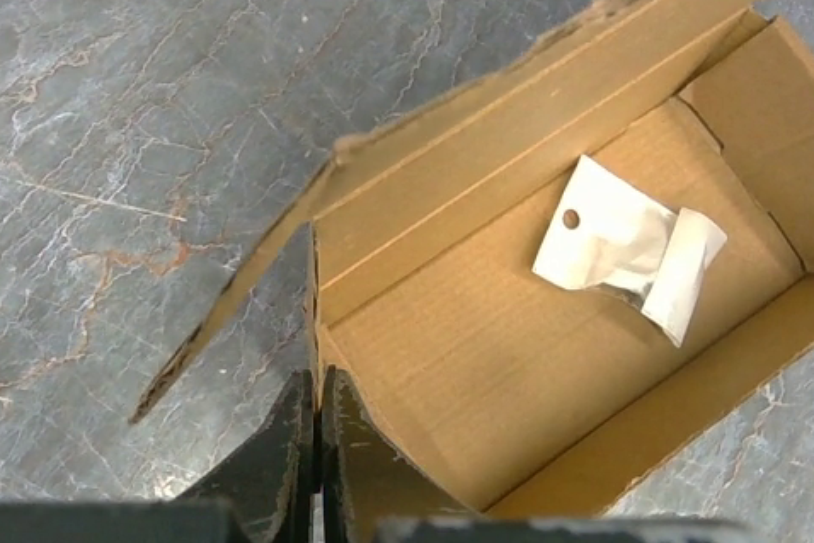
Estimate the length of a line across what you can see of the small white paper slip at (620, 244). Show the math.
True span ≈ 5.7 cm
Endpoints: (556, 212), (700, 285)
Span in pixels = sqrt((700 - 556)^2 + (285 - 212)^2) = 161 px
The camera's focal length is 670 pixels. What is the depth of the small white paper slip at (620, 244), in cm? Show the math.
Distance from the camera = focal length * true span / span in pixels = 670 * 5.7 / 161 = 23.7 cm
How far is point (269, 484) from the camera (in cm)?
8.6
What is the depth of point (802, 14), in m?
0.272
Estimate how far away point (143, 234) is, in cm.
24.4
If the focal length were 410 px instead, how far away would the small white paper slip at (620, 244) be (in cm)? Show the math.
Distance from the camera = focal length * true span / span in pixels = 410 * 5.7 / 161 = 14.5 cm
